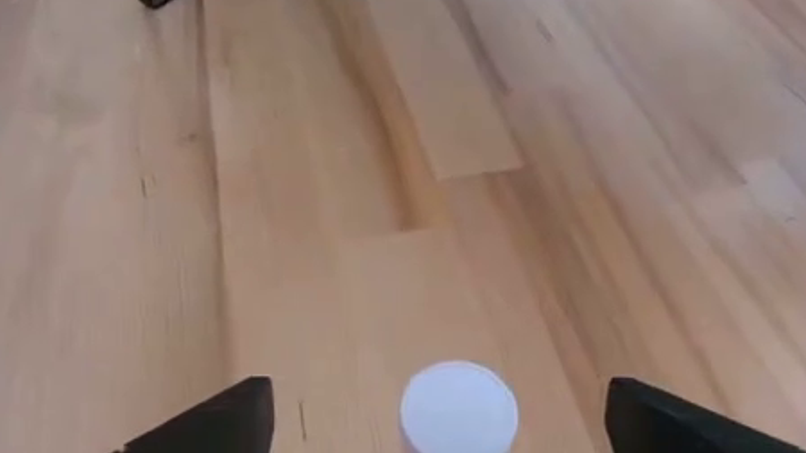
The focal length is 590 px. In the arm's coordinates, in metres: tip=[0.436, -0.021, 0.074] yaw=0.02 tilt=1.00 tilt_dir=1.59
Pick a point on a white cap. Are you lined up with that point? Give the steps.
White cap: pixel (454, 443)
Spot straight below the gripper: (439, 437)
Gap right in the image ~ 0.003 m
Gap up in the image ~ -0.001 m
Image right, in the arm's axes = (cos(yaw), sin(yaw)) = (cos(0.02), sin(0.02)) = (1.000, 0.020)
Image up, in the arm's axes = (-sin(yaw), cos(yaw)) = (-0.020, 1.000)
Move = gap right * image right + gap up * image up = 0.003 * (1.000, 0.020) + (-0.001) * (-0.020, 1.000) = (0.003, -0.001) m
New position = tip + move = (0.436, -0.021) + (0.003, -0.001) = (0.439, -0.022) m
Distance to move = sqrt(0.003**2 + (-0.001)**2) = 0.003 m
Lined up (within 0.02 m)? 0.003 < 0.02, so yes
